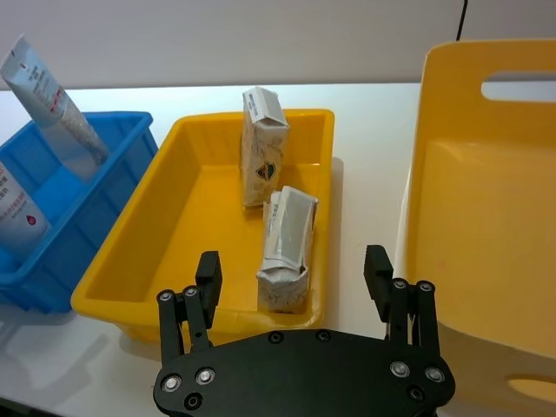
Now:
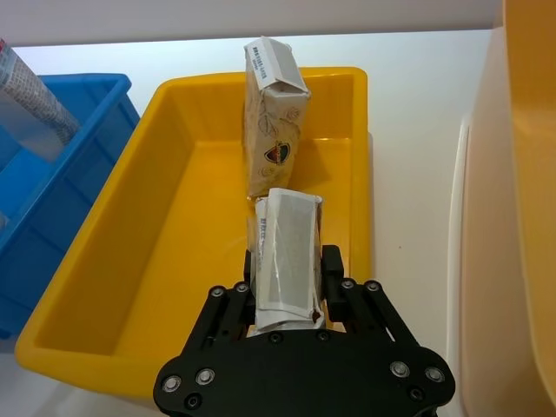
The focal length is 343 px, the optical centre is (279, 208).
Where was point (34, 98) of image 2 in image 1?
[79, 128]
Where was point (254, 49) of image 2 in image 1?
[250, 95]
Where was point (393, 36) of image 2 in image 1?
[364, 86]
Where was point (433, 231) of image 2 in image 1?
[386, 232]
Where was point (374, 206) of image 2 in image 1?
[342, 214]
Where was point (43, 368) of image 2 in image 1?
[92, 311]
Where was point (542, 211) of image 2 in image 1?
[468, 217]
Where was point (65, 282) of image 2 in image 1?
[105, 258]
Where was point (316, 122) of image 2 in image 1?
[298, 151]
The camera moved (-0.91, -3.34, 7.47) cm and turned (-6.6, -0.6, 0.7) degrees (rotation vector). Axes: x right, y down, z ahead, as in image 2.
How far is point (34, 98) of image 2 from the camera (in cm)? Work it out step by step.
In image 1: (79, 128)
Lens distortion: small
Without the rotation = (79, 128) rotated by (6.6, 0.6, -0.7) degrees = (76, 88)
Disparity in x = 76 - 34 = 42 px
Pixels from centre = 76 - 279 = -203 px
Depth = (focal length * move right - pixels from centre * move ahead) / disparity = (343 * (-0.91) - (-203) * 7.47) / 42 = (-312.13 - (-1516.41)) / 42 = 1204.28 / 42 = 28.7 cm
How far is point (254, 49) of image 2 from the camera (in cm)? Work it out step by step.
In image 1: (250, 95)
Lens distortion: small
Without the rotation = (250, 95) rotated by (6.6, 0.6, -0.7) degrees = (251, 50)
Disparity in x = 251 - 254 = -3 px, too small to triangulate
Depth ~ 23.5 cm
